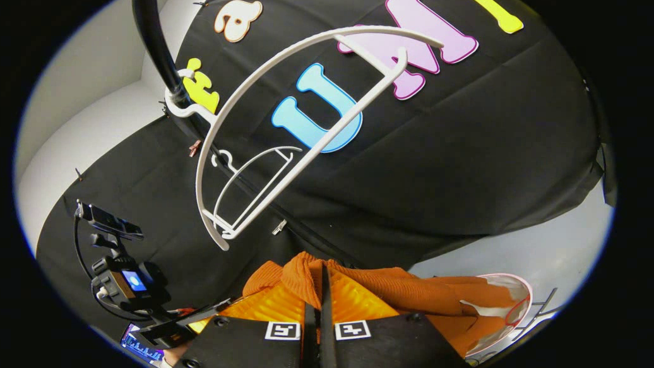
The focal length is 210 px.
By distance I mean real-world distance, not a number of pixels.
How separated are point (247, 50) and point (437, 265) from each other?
5.122ft

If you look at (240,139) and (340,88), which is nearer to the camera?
(340,88)

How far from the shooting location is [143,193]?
2.549ft

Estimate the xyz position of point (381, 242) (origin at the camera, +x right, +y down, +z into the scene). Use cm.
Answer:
(30.2, 36.3, 104.8)

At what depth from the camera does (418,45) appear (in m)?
0.40

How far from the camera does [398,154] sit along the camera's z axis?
68.7 cm

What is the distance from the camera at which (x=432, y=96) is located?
50.1cm

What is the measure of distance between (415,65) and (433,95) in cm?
11.8

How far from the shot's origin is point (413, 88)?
1.667 feet

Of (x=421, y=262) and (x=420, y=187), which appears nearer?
(x=420, y=187)

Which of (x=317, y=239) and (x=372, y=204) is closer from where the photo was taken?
(x=372, y=204)

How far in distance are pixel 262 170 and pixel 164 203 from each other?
627 mm

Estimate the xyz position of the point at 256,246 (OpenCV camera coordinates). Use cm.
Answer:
(-40.4, 41.7, 107.9)

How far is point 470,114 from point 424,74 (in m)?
0.20

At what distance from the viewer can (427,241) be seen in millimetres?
949

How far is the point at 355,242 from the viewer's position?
1.11m

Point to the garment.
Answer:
[421,295]

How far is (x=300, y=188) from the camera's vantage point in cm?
95.2
